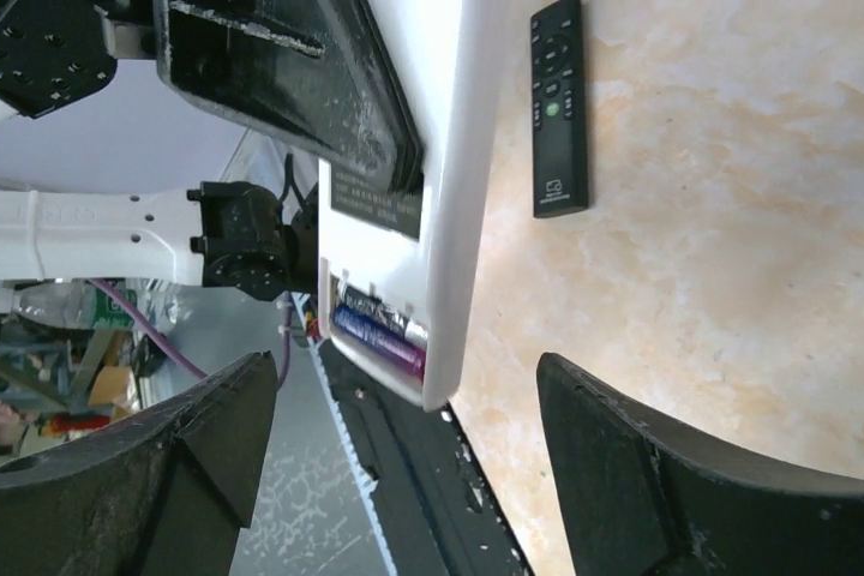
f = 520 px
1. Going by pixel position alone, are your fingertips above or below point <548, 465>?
above
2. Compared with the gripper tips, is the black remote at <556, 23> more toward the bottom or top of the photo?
top
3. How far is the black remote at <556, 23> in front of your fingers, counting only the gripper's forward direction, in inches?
11.5 inches
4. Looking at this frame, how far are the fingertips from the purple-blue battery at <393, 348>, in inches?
0.2 inches
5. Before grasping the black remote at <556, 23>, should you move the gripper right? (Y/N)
Y
